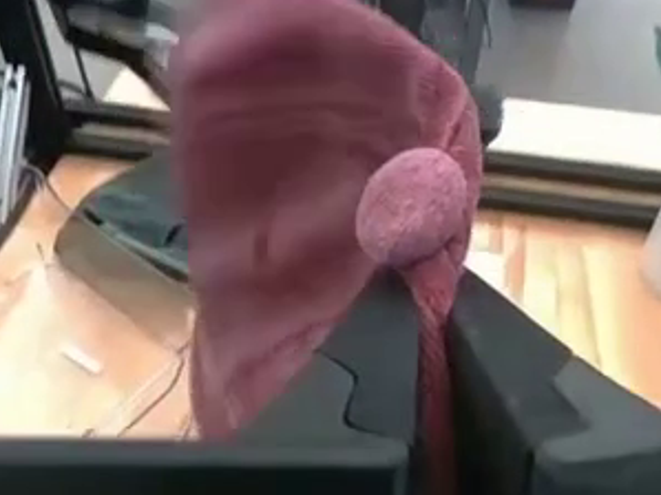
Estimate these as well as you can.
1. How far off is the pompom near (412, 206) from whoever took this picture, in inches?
The depth is 3.9in.
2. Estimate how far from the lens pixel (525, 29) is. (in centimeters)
Somewhere near 265.1cm.
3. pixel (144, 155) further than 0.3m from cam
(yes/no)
yes
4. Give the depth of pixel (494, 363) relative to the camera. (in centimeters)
I'd estimate 7.4cm.
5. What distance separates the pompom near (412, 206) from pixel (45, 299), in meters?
About 0.622m, straight-line.
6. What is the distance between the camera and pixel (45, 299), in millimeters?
Estimated at 659mm.
